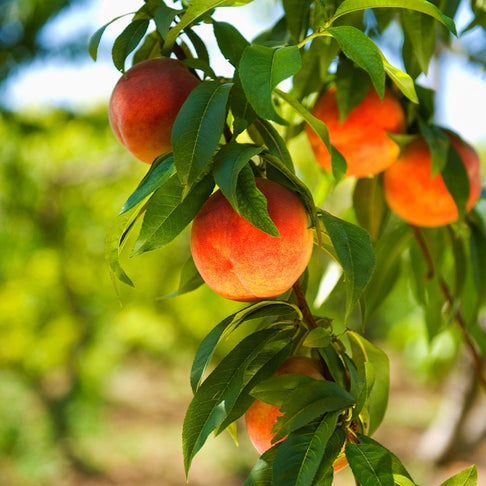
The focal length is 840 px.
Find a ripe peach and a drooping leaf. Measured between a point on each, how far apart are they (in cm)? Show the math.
Ripe peach: at (252, 247), depth ~ 49.8 cm
Drooping leaf: at (224, 389), depth ~ 50.1 cm
Offset across the image ~ 8.7 cm
Depth offset = 50.1 - 49.8 = 0.3 cm
Total distance = sqrt(offset across the image**2 + depth offset**2) = sqrt(8.7**2 + 0.3**2) = 8.7 cm
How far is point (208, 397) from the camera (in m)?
0.499
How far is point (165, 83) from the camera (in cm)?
54.9
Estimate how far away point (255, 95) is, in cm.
44.0
